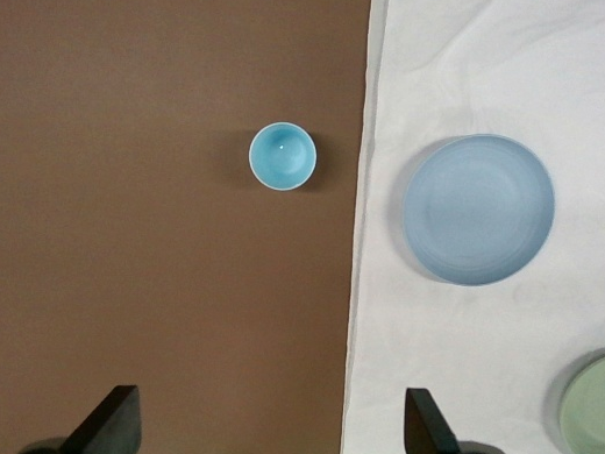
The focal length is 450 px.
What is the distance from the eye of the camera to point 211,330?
2.108 ft

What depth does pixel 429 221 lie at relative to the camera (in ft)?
1.978

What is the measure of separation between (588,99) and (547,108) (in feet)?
0.171

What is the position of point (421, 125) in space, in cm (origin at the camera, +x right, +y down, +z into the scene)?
(15.4, -13.1, 58.7)

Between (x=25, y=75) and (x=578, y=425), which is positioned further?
(x=578, y=425)

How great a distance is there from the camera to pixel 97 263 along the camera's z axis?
62.7cm

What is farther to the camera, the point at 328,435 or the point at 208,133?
the point at 328,435

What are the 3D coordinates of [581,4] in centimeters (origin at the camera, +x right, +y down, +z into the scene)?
(34.2, -27.3, 56.1)

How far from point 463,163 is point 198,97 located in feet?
1.164

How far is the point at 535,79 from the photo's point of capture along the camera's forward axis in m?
0.577

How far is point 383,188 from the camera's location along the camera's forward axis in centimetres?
60.3

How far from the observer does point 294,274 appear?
0.627 m

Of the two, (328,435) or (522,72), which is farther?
(328,435)

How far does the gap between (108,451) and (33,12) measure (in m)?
0.624

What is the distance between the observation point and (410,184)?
0.591m

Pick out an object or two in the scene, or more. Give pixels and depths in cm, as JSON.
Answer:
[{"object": "cup", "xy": [283, 155], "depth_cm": 57.8}]

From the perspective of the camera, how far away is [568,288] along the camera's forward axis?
2.047ft

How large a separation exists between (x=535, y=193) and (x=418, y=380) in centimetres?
30.6
